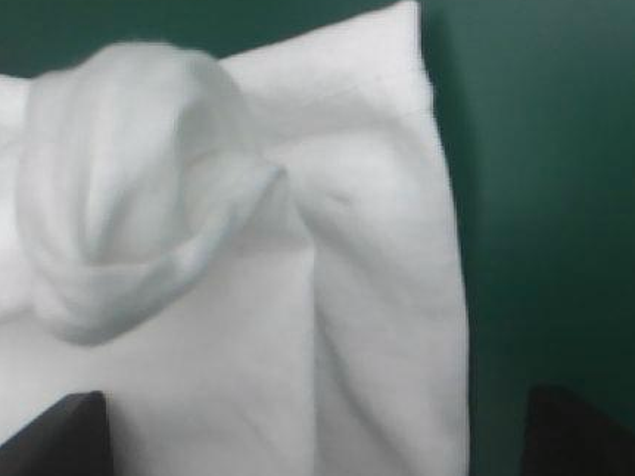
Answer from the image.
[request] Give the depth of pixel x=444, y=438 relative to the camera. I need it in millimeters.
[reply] I'd say 137 millimeters.
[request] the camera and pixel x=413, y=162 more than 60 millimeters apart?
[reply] Yes
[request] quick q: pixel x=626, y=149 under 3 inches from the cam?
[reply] No
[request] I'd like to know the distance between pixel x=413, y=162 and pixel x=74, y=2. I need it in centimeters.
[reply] They're about 8.8 centimeters apart.
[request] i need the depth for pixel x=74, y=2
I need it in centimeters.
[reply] About 16.3 centimeters.
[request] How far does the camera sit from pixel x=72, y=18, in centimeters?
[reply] 16.4 centimeters.
